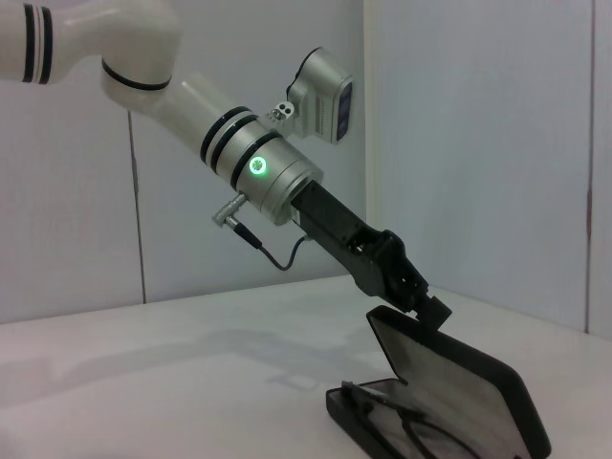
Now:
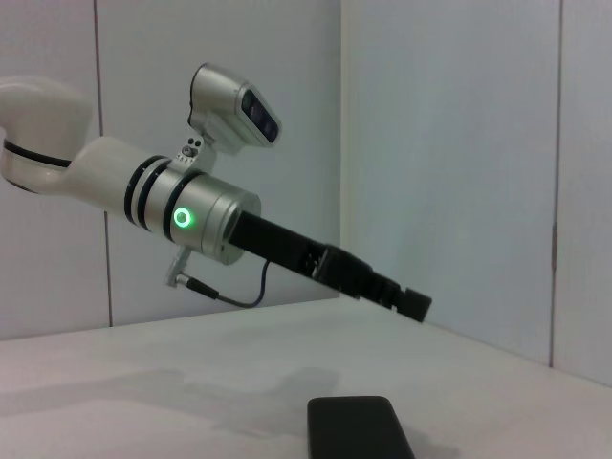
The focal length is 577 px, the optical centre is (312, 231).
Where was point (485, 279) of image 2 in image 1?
[517, 248]
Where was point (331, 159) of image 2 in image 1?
[356, 132]
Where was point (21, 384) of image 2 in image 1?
[63, 357]
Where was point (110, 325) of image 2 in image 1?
[144, 302]
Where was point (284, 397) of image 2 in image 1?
[320, 365]
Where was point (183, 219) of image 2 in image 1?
moved
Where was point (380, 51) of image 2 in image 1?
[405, 19]
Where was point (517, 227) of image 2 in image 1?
[551, 193]
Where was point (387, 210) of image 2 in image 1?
[415, 182]
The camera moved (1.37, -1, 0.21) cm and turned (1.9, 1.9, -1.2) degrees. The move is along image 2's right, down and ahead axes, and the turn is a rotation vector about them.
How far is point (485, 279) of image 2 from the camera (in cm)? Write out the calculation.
Same point in image 1: (517, 248)
Lens distortion: small
Corrected for the turn = (517, 248) rotated by (-1.9, -1.9, 1.2) degrees = (495, 271)
Shift in x = 495 - 485 = 10 px
Pixels from centre = 495 - 312 = 183 px
Depth = (focal length * move right - pixels from centre * move ahead) / shift = (577 * 1.37 - 183 * 0.21) / 10 = (790.49 - 38.43) / 10 = 752.06 / 10 = 75.2 cm
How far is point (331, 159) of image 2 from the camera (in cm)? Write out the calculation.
Same point in image 1: (356, 132)
Lens distortion: small
Corrected for the turn = (356, 132) rotated by (-1.9, -1.9, 1.2) degrees = (338, 153)
Shift in x = 338 - 331 = 7 px, too small to triangulate
Depth: about 98.4 cm
